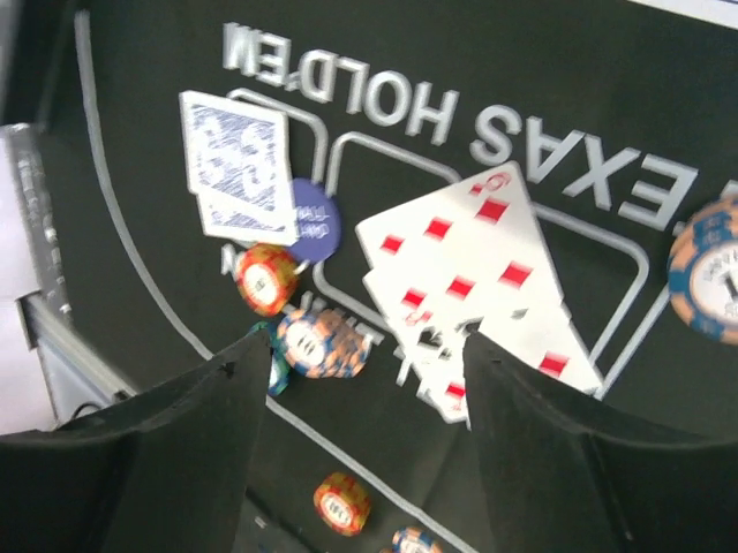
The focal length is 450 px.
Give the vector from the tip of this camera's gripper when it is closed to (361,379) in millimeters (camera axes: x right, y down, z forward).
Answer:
(-4, 41, 131)

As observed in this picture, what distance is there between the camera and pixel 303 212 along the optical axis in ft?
0.82

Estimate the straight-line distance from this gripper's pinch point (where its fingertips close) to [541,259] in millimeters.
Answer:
88

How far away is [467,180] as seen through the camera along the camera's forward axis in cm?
19.4

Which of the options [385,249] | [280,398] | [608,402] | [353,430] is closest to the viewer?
[608,402]

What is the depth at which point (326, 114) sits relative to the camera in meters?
0.22

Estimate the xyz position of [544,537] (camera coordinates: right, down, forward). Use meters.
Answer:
(0.031, 0.046, 0.079)

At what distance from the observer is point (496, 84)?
173mm

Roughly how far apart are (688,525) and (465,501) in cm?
24.3

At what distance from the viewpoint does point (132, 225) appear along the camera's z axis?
371 mm

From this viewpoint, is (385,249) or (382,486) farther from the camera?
(382,486)

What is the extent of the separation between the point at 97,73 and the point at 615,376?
1.238 feet

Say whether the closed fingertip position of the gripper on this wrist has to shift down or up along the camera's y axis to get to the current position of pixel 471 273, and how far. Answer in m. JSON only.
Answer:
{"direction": "up", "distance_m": 0.023}

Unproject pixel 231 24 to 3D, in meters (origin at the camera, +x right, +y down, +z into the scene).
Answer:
(-0.073, -0.135, 0.236)

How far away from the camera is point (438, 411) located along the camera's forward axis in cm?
25.3

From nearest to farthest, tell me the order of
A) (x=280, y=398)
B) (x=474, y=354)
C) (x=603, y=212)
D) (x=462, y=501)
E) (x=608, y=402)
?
(x=474, y=354), (x=603, y=212), (x=608, y=402), (x=462, y=501), (x=280, y=398)

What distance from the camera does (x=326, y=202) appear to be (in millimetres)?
239

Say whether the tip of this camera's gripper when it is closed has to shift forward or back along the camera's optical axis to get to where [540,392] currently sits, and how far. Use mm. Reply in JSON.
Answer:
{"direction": "back", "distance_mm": 57}

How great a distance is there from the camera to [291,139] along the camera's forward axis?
0.24 m

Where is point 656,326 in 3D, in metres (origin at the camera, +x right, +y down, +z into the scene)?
(0.110, 0.017, 0.172)

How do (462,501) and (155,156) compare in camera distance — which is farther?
(155,156)

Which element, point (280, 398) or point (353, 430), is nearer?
point (353, 430)

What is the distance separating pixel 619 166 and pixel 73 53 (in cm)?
37.1

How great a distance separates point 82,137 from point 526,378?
0.40m

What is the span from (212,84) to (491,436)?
0.24 m

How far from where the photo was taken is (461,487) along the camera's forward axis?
0.26 m

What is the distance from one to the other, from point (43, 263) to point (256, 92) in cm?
42.7
